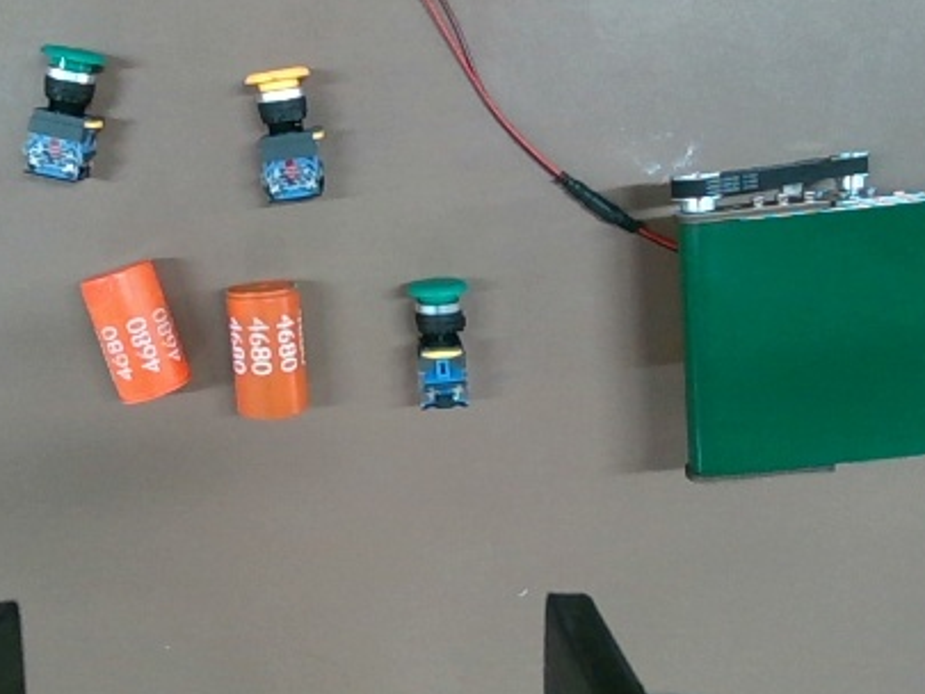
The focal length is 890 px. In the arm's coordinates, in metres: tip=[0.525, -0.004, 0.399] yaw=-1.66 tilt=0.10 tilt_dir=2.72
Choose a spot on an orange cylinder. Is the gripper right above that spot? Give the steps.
Orange cylinder: at (126, 307)
Where the gripper would land: (350, 262)
Offset right in the picture ≈ -0.134 m
Offset up in the picture ≈ -0.018 m
Picture right, in the arm's axes = (cos(yaw), sin(yaw)) = (cos(-1.66), sin(-1.66)) = (-0.089, -0.996)
Picture up, in the arm's axes = (-sin(yaw), cos(yaw)) = (0.996, -0.089)
Move = offset right · picture right + offset up · picture up = -0.134 · (-0.089, -0.996) + (-0.018) · (0.996, -0.089) = (-0.006, 0.135) m
Goal = tip + move = (0.525, -0.004) + (-0.006, 0.135) = (0.519, 0.131) m
Length of the move = √((-0.006)² + 0.135²) = 0.135 m
Lined up (within 0.02 m)? 0.135 ≥ 0.02, so no
